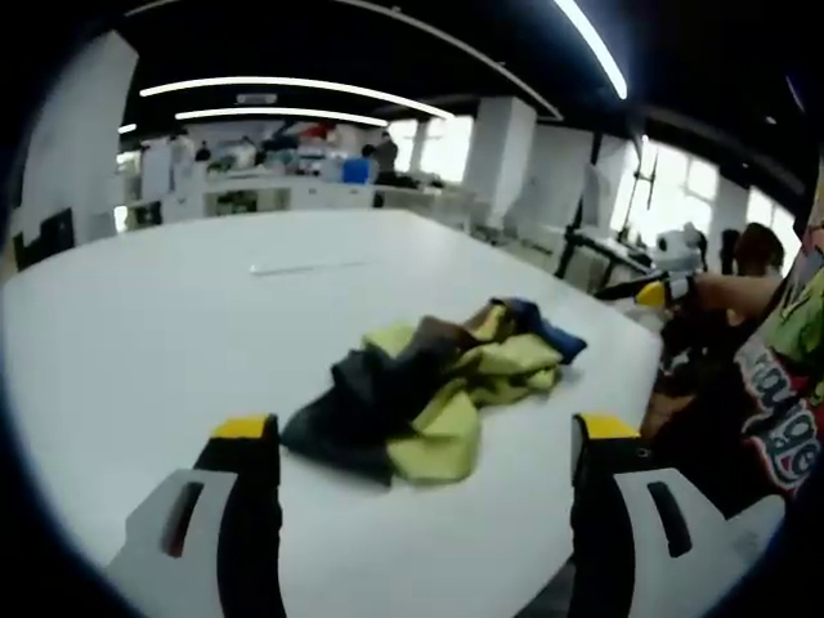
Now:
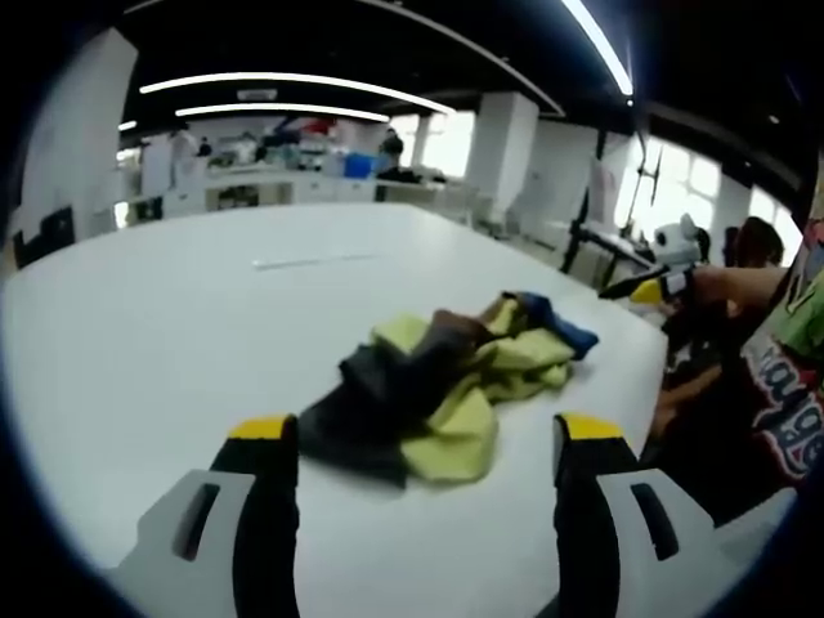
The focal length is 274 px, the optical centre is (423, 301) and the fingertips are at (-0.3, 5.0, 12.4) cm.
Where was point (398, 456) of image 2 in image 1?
[384, 456]
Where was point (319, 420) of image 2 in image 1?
[311, 421]
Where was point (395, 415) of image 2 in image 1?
[382, 417]
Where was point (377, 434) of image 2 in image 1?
[365, 435]
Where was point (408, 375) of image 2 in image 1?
[395, 379]
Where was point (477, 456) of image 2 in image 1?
[460, 457]
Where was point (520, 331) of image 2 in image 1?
[507, 337]
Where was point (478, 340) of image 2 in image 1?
[463, 346]
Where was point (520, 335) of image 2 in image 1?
[507, 340]
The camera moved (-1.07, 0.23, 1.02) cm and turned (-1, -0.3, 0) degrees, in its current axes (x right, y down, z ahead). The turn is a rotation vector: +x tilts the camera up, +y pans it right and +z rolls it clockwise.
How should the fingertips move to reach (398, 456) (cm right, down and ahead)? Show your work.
In image 1: (384, 456)
Lens distortion: too large to triangulate
Depth ≈ 17.2 cm
Right of the camera ≈ -1.8 cm
Down from the camera ≈ 11.0 cm
From the fingertips = (right, down, depth) - fingertips = (-1.8, 11.0, 17.2) - (-0.3, 5.0, 12.4) = (-1.5, 6.0, 4.8) cm
Is that point where the fingertips would close? no
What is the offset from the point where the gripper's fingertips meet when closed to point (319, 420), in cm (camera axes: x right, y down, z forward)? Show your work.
In image 1: (311, 421)
Lens distortion: too large to triangulate
Depth ≈ 19.4 cm
Right of the camera ≈ -8.3 cm
Down from the camera ≈ 9.5 cm
From the fingertips = (right, down, depth) - fingertips = (-8.3, 9.5, 19.4) - (-0.3, 5.0, 12.4) = (-8.0, 4.5, 7.0) cm
Is that point where the fingertips would close? no
